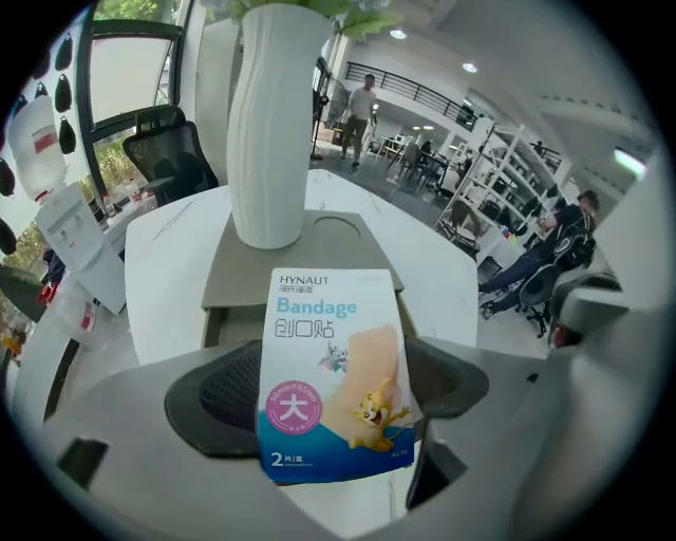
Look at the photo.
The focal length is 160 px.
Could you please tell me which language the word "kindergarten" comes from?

German

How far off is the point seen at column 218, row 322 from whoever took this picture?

14.7 cm

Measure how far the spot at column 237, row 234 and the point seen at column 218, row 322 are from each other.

12.2 cm

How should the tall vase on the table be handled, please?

Grip it gently around the body and keep it upright so that it doesn't tip over.

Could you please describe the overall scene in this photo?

A wide, fisheye view shows a bright indoor workspace with a white table, and a printed box is held up close between the gripper's dark pads. A tall white vase stands behind it, with a water dispenser and an office chair to the left. Farther back, one person is standing and another is seated near some white shelving.

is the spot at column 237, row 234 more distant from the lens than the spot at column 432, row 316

no

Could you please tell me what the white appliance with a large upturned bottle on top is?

It is a water dispenser.

